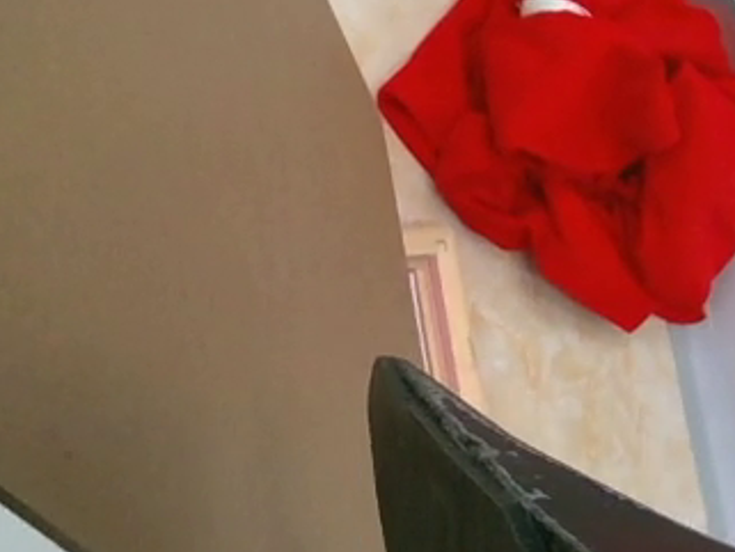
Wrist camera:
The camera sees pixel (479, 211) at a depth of 57.9 cm.
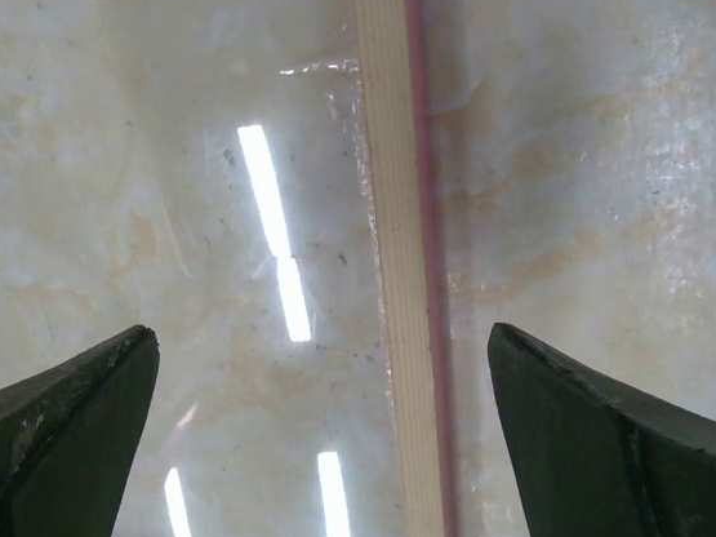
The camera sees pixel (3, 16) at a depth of 21.0 cm.
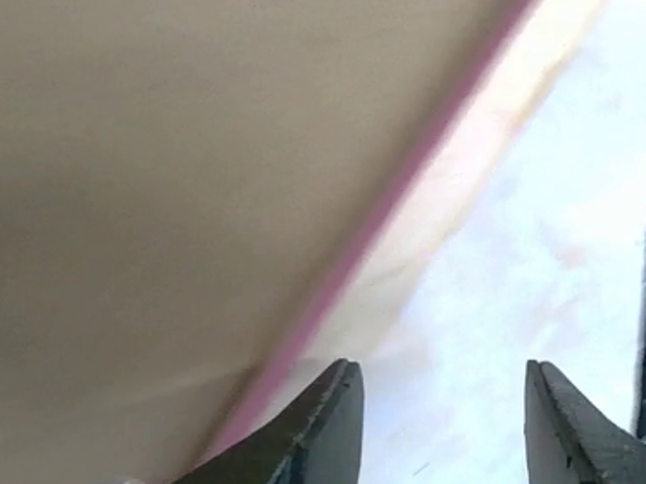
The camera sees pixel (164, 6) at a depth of 14.0 cm.
